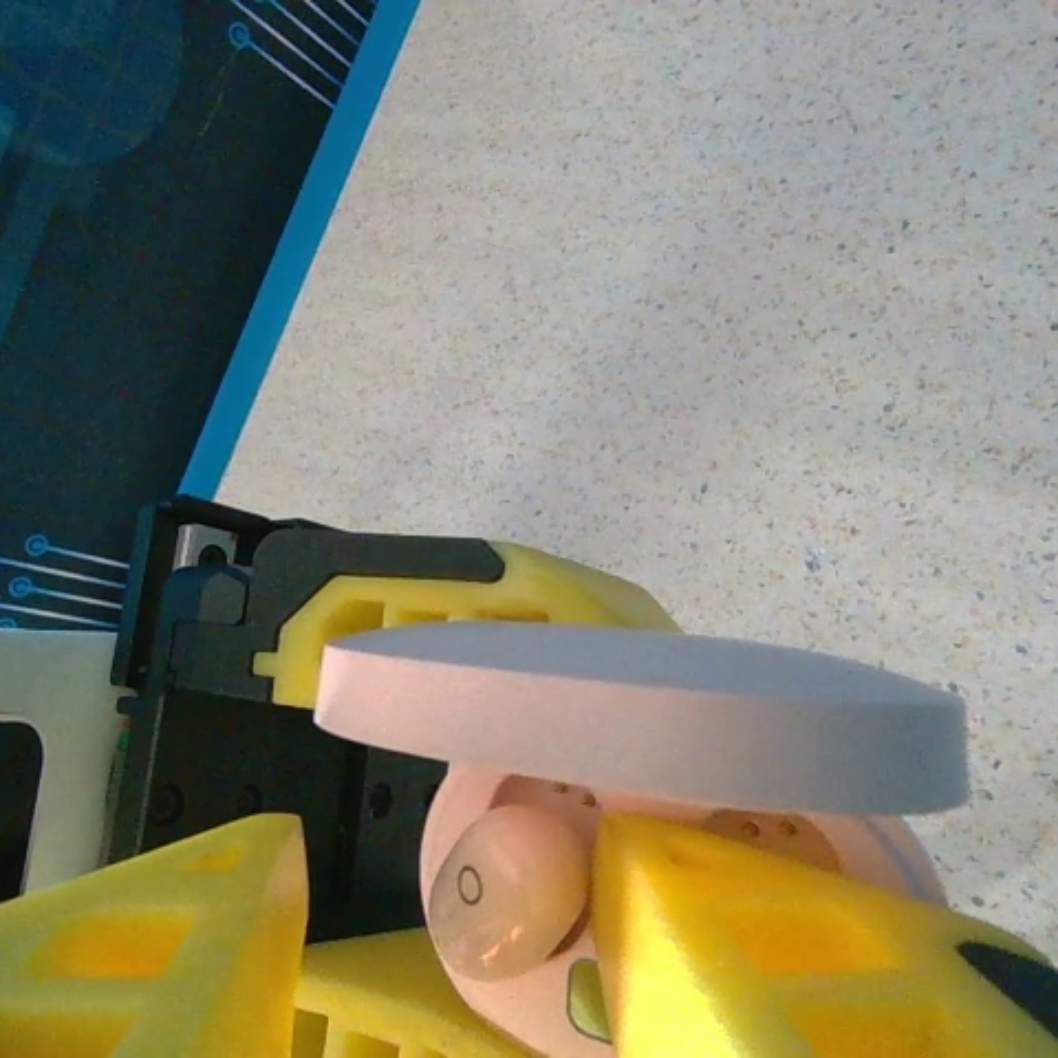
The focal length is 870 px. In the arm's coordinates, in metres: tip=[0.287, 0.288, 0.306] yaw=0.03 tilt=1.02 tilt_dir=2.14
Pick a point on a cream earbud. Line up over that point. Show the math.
Cream earbud: at (510, 891)
Where the gripper would land: (504, 858)
Offset right in the picture ≈ 0.001 m
Offset up in the picture ≈ -0.003 m
Picture right, in the arm's axes = (cos(yaw), sin(yaw)) = (cos(0.03), sin(0.03)) = (1.000, 0.030)
Picture up, in the arm's axes = (-sin(yaw), cos(yaw)) = (-0.030, 1.000)
Move = offset right × picture right + offset up × picture up = 0.001 × (1.000, 0.030) + (-0.003) × (-0.030, 1.000) = (0.001, -0.003) m
Target = tip + move = (0.287, 0.288) + (0.001, -0.003) = (0.288, 0.285) m
Length of the move = √(0.001² + (-0.003)²) = 0.003 m
Lined up before moving (within 0.02 m)? 0.003 < 0.02, so yes
